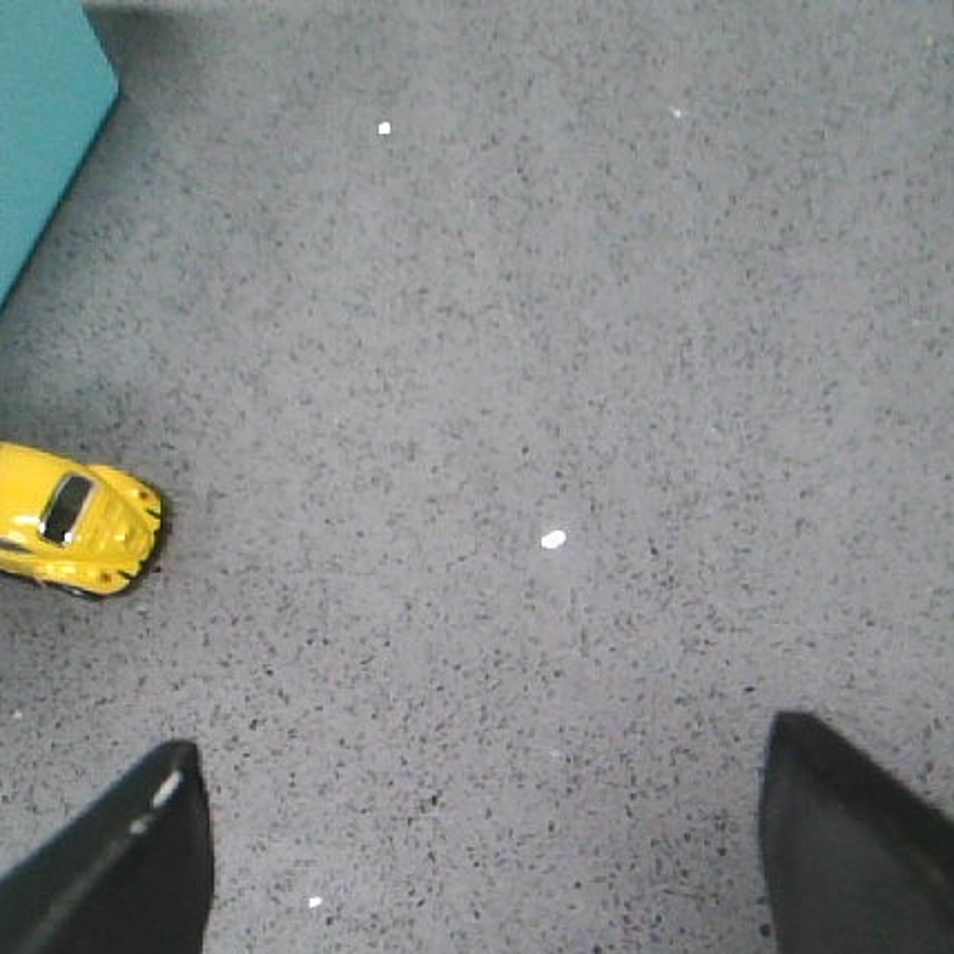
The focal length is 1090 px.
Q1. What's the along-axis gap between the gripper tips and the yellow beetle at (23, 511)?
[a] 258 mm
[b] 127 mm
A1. a

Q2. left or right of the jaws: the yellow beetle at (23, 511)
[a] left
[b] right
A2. a

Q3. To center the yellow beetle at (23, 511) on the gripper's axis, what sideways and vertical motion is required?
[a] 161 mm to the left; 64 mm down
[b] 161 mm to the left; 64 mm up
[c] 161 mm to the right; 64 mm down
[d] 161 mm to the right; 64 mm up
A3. a

